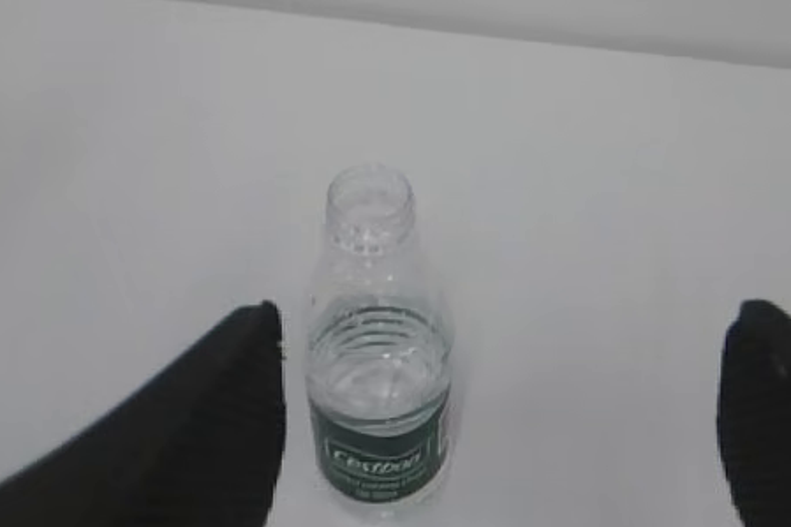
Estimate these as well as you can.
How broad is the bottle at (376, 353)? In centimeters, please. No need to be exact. 5 cm
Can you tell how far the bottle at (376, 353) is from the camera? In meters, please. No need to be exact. 0.31 m
